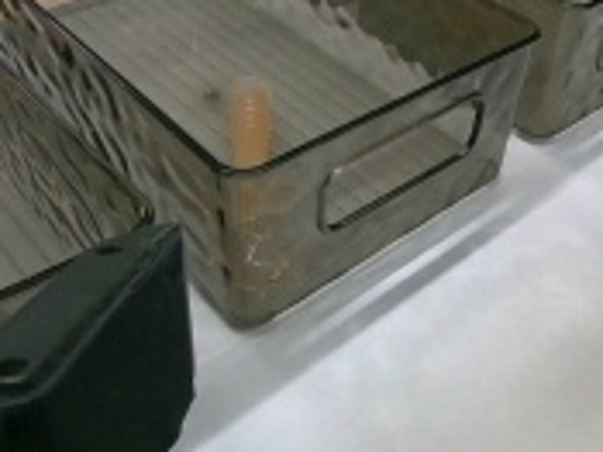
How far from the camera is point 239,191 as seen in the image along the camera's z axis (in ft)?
0.748

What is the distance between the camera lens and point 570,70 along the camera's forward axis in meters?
0.333

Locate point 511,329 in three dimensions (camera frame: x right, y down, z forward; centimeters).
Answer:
(8.0, 4.0, 27.8)

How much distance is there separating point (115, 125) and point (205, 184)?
2.37 inches

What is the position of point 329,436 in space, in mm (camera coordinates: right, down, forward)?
(10, 69, 247)

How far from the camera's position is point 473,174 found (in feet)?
1.053

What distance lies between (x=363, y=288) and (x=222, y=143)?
0.105 metres

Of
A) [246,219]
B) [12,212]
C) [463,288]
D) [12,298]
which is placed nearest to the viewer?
[12,298]

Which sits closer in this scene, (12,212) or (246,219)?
(246,219)

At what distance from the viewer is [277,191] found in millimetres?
236

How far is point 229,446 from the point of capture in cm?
24.5

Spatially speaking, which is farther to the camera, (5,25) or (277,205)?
(5,25)

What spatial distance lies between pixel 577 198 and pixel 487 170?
0.148 ft

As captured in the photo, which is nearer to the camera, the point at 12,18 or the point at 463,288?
the point at 463,288

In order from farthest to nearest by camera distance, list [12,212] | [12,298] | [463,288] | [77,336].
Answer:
1. [12,212]
2. [463,288]
3. [12,298]
4. [77,336]

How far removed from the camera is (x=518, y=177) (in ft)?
1.122

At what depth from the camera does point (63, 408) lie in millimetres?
74

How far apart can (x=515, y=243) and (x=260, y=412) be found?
5.13 inches

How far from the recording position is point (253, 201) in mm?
233

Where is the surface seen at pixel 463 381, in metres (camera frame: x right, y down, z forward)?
(0.058, 0.055, 0.261)

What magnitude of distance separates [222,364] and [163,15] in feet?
0.793

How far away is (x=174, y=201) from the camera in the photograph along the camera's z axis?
0.876 ft
